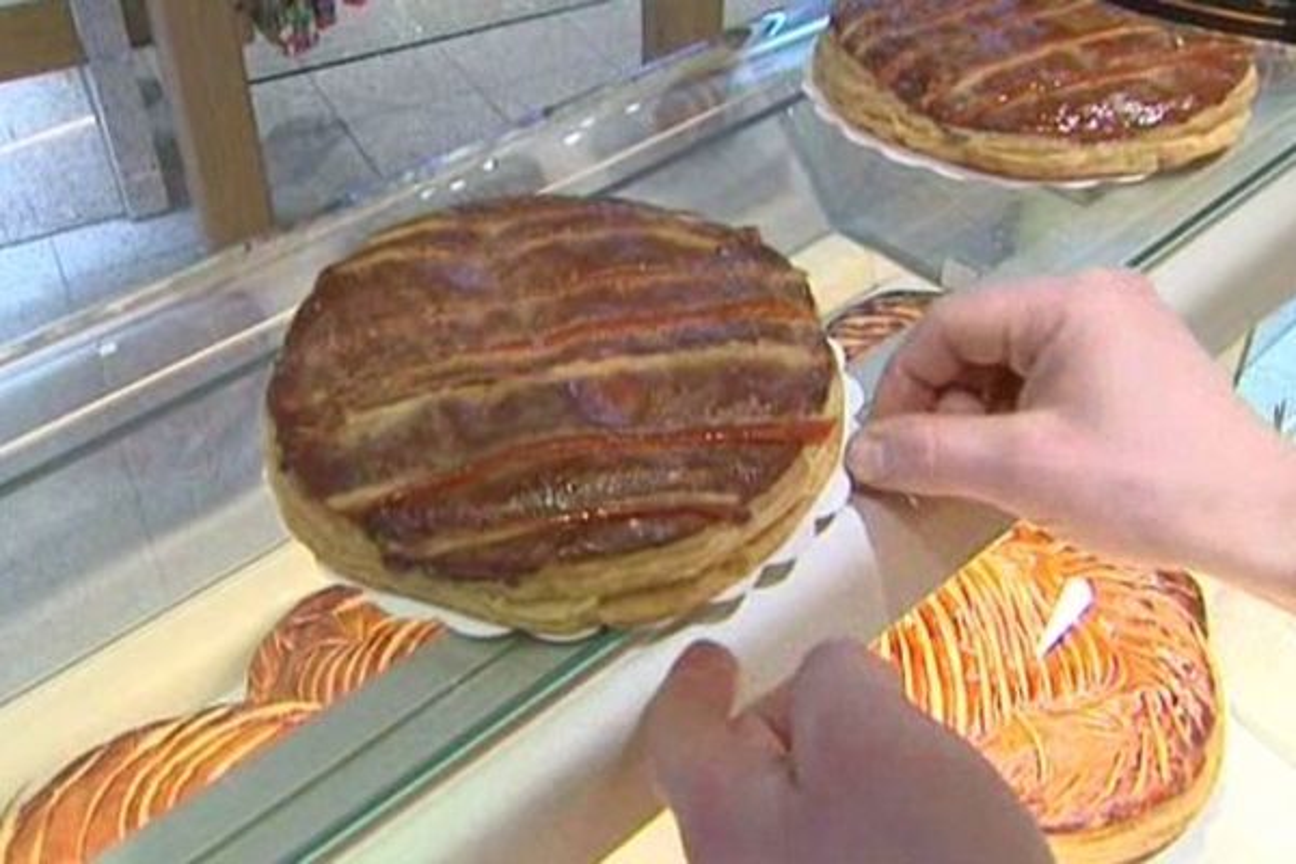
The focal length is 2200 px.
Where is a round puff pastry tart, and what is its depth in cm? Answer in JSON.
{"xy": [554, 413], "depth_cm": 78.4}
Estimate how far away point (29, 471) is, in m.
0.90
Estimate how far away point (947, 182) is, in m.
1.06
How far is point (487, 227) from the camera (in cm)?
88.3
